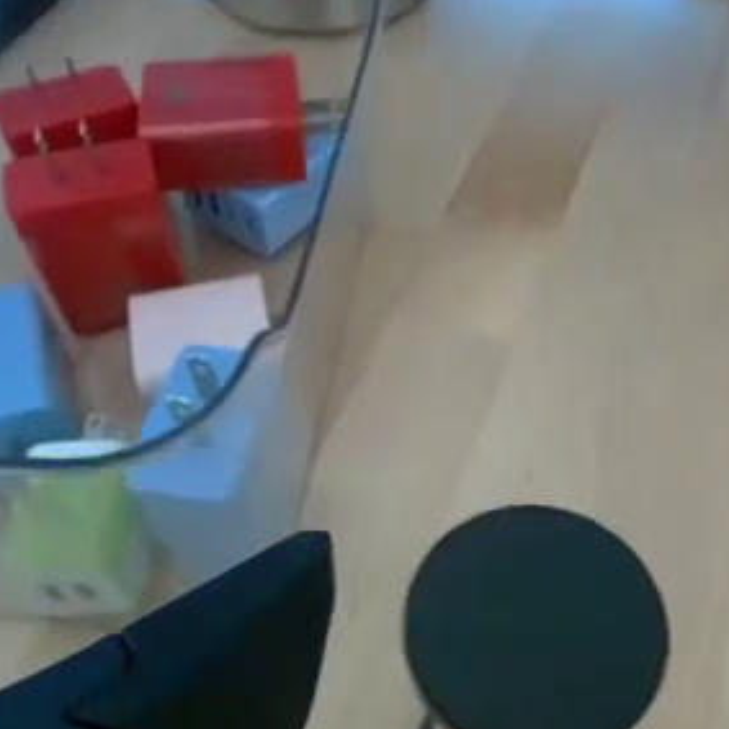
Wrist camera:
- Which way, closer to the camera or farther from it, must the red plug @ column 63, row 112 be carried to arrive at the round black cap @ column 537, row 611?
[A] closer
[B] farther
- A
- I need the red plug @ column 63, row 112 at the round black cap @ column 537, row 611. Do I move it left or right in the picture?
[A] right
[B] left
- A
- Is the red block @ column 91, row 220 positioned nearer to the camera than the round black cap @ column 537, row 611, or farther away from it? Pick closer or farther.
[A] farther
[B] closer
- A
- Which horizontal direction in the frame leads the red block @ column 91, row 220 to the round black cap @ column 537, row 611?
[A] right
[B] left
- A
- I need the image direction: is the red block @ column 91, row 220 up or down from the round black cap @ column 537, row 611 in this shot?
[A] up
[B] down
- A
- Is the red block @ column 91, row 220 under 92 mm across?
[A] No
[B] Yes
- B
